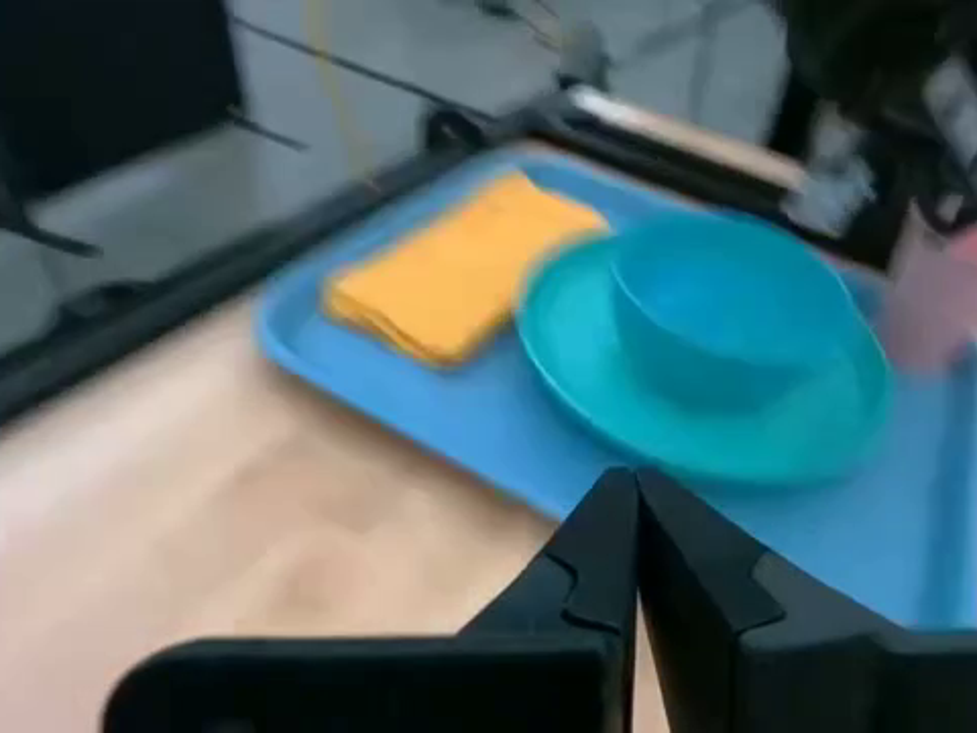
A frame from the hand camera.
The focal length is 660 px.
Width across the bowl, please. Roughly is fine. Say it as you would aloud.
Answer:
Fourteen centimetres.
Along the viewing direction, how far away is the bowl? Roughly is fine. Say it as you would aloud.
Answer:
Forty-six centimetres.
